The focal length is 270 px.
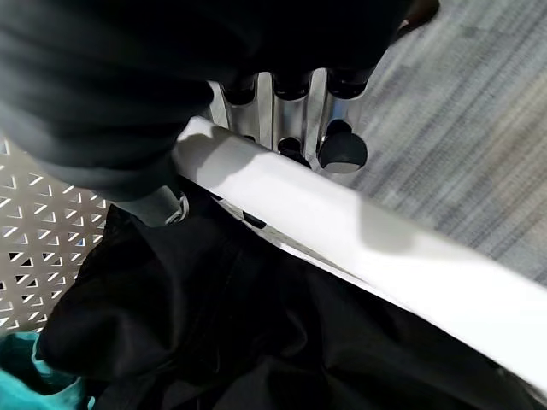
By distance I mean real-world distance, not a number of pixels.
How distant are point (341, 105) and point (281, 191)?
4.8 cm

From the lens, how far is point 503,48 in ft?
2.002

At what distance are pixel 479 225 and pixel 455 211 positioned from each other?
5.6 cm

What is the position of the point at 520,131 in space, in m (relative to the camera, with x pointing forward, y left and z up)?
(0.579, -0.561, 0.186)

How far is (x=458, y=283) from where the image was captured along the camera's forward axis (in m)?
0.076

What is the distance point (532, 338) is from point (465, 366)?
0.115 feet

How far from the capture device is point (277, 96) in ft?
0.368

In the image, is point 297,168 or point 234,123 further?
point 234,123

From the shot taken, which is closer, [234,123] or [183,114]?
[183,114]

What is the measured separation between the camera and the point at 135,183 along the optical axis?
78 mm

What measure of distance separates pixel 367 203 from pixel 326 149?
0.126 ft

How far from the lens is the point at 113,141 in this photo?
0.207ft

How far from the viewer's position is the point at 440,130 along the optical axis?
0.687 metres

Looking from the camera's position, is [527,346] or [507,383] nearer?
[527,346]

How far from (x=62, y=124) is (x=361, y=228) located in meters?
0.080

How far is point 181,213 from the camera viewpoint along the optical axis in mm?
97

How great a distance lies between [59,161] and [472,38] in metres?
0.926

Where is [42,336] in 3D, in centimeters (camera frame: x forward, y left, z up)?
(13.9, 11.3, -6.2)

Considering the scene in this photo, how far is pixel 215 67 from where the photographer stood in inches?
2.32

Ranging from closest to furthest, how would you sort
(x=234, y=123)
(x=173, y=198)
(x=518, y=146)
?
(x=173, y=198) < (x=234, y=123) < (x=518, y=146)

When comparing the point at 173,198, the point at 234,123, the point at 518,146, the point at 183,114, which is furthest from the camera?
the point at 518,146

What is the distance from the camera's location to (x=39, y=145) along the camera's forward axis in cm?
6.0

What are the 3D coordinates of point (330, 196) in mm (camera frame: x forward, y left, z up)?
(89, -23, 7)
